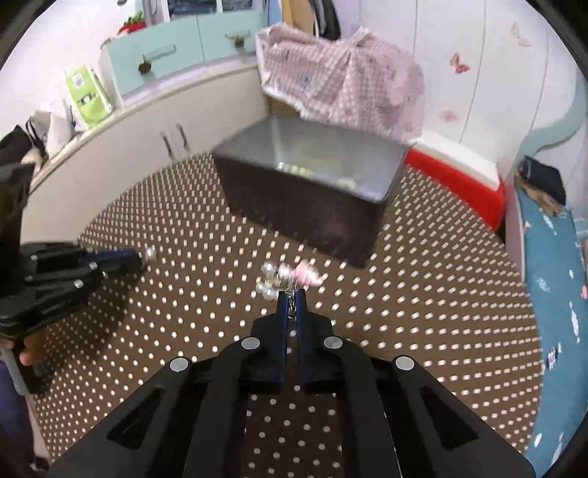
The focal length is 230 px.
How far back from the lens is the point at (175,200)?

243mm

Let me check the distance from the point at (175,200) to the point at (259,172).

145mm

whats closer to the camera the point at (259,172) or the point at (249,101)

the point at (259,172)

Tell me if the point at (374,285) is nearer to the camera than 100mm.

no

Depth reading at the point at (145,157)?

646mm

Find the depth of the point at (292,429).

99mm

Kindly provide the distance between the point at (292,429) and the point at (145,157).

860mm

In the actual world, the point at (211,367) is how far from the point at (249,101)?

1048mm

